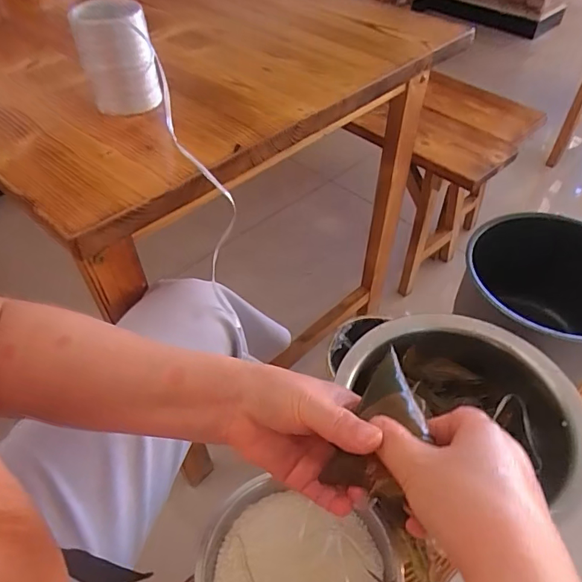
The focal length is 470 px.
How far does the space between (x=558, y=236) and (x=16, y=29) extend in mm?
985

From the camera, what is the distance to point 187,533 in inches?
37.95

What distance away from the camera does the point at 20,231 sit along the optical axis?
179.5cm

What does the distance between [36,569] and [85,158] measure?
38.7 cm

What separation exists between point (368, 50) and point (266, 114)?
0.239m

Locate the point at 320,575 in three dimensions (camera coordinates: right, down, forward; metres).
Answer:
(0.030, 0.289, 0.458)

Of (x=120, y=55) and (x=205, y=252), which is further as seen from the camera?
(x=205, y=252)

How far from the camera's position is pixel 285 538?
485 mm

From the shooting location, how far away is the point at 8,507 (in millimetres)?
260

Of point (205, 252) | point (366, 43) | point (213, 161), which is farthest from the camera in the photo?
point (205, 252)

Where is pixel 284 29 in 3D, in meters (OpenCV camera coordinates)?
(-0.011, -0.421, 0.782)

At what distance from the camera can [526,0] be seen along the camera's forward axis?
7.347ft

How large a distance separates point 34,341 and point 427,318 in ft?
1.393

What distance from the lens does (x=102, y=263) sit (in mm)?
517

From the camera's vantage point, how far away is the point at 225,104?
1.942ft

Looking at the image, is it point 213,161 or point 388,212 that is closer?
point 213,161

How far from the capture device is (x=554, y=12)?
1.806 m

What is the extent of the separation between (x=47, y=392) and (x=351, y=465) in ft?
0.710

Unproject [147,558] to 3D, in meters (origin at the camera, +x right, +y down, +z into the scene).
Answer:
(-0.294, 0.548, 0.930)

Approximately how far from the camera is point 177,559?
3.067 ft

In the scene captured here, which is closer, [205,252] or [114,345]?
[114,345]

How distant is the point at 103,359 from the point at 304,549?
306mm

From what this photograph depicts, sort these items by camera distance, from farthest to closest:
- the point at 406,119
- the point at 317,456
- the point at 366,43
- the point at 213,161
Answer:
the point at 406,119, the point at 366,43, the point at 213,161, the point at 317,456
